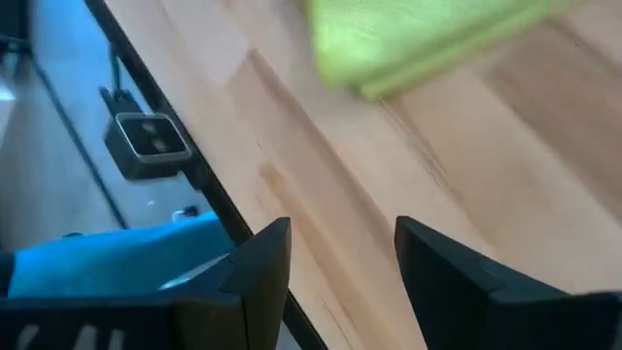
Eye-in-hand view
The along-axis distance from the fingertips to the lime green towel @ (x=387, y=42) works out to 0.094 meters.
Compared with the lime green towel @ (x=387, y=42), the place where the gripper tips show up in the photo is lower.
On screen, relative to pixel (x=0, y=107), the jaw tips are lower.
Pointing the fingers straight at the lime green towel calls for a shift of 0.030 meters right and 0.064 meters up.
